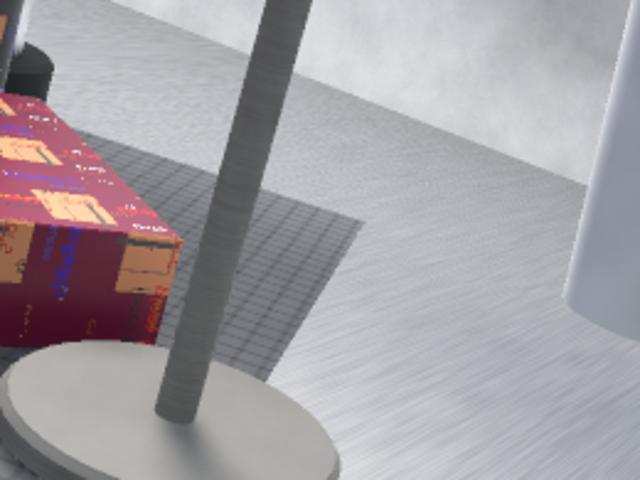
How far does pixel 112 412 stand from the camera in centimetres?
52.5

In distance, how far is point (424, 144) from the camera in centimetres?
121.8

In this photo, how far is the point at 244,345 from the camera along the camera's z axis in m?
0.662

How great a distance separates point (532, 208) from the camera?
3.613ft

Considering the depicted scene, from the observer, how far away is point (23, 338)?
1.930 feet

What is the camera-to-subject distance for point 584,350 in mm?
800

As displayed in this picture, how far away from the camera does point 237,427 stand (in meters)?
0.543

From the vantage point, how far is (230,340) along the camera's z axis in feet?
2.175
